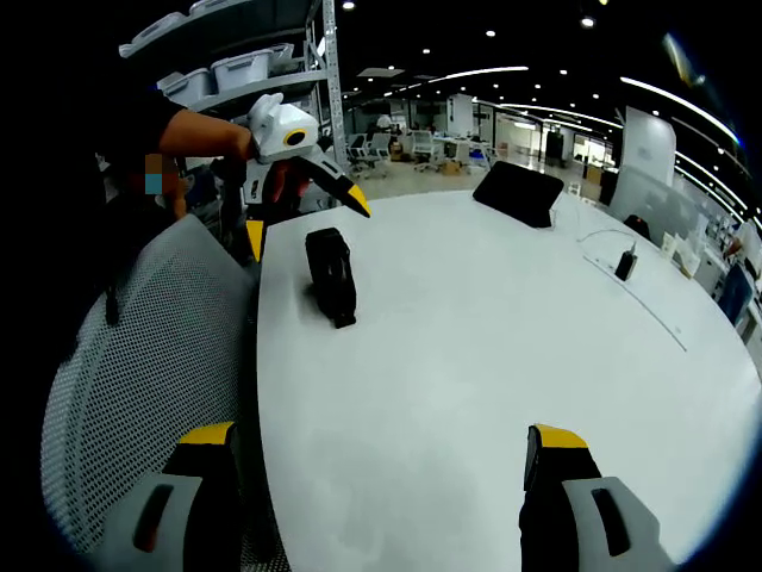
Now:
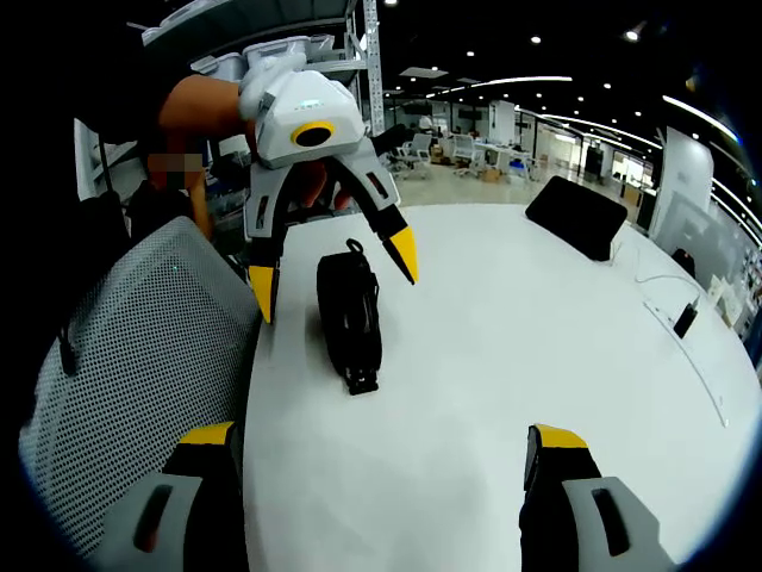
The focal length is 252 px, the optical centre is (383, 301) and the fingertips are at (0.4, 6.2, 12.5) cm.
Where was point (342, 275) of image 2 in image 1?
[322, 241]
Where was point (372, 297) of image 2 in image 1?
[345, 255]
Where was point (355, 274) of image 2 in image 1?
[330, 240]
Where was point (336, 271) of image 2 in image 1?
[319, 242]
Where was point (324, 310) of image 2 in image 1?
[312, 271]
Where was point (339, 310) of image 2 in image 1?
[324, 263]
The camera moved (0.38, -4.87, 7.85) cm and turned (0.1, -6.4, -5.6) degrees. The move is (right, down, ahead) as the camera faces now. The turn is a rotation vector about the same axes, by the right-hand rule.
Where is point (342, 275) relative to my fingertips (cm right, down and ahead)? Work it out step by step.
Same point in image 1: (322, 241)
Lens distortion: small
Corrected for the turn = (322, 241) rotated by (-0.1, 6.4, 5.6) degrees = (357, 238)
Disparity in y = 238 - 275 = -37 px
Pixels from centre = 238 - 301 = -63 px
Depth = (focal length * move down - pixels from centre * move ahead) / disparity = (252 * (-4.87) - (-63) * 7.85) / (-37) = (-1227.24 - (-494.55)) / (-37) = -732.69 / (-37) = 19.8 cm
Right of the camera = (x - centre x) * depth / focal length = (342 - 383) * 19.8 / 252 = -3.2 cm
Down from the camera = (y - centre y) * depth / focal length = (275 - 301) * 19.8 / 252 = -2.0 cm
From the fingertips = (right, down, depth) - fingertips = (-3.2, -2.0, 19.8) - (0.4, 6.2, 12.5) = (-3.6, -8.2, 7.3) cm
Would closing now pinch that exact spot? no
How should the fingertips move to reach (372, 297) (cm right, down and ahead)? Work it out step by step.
Same point in image 1: (345, 255)
Lens distortion: small
Corrected for the turn = (345, 255) rotated by (-0.1, 6.4, 5.6) degrees = (378, 254)
Disparity in y = 254 - 297 = -43 px
Pixels from centre = 254 - 301 = -47 px
Depth = (focal length * move down - pixels from centre * move ahead) / disparity = (252 * (-4.87) - (-47) * 7.85) / (-43) = (-1227.24 - (-368.95)) / (-43) = -858.29 / (-43) = 20.0 cm
Right of the camera = (x - centre x) * depth / focal length = (372 - 383) * 20.0 / 252 = -0.9 cm
Down from the camera = (y - centre y) * depth / focal length = (297 - 301) * 20.0 / 252 = -0.3 cm
From the fingertips = (right, down, depth) - fingertips = (-0.9, -0.3, 20.0) - (0.4, 6.2, 12.5) = (-1.3, -6.5, 7.5) cm
Would closing now pinch that exact spot? no
